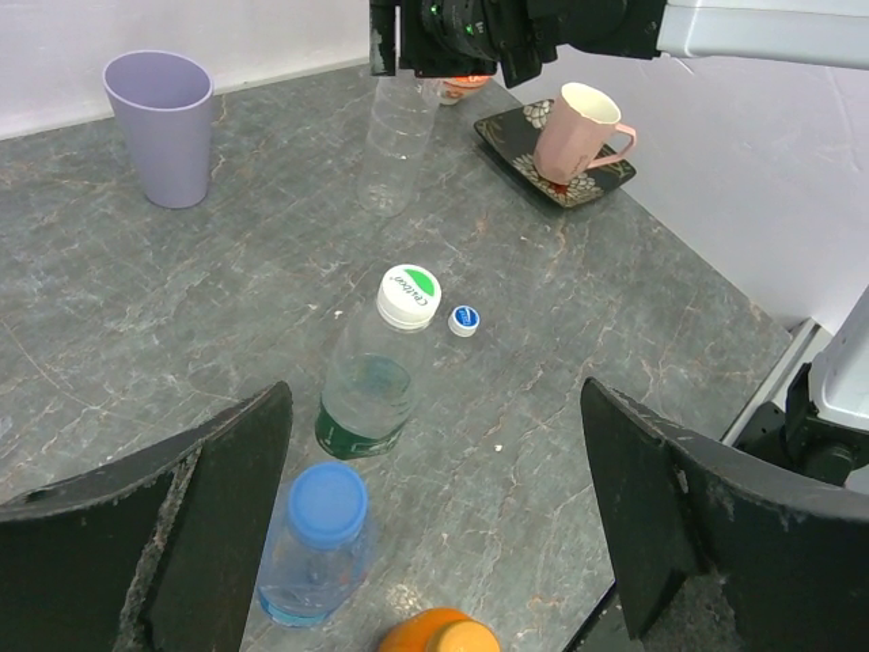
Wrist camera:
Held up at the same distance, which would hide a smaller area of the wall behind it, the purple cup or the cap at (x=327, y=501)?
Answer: the cap
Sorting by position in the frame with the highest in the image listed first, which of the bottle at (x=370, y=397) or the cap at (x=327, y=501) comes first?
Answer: the bottle
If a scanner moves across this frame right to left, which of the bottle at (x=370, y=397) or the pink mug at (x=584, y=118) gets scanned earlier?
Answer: the pink mug
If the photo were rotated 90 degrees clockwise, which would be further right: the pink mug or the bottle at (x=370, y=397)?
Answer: the pink mug
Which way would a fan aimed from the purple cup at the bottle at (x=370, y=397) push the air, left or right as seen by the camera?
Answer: right
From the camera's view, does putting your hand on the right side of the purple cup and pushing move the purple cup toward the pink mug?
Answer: no
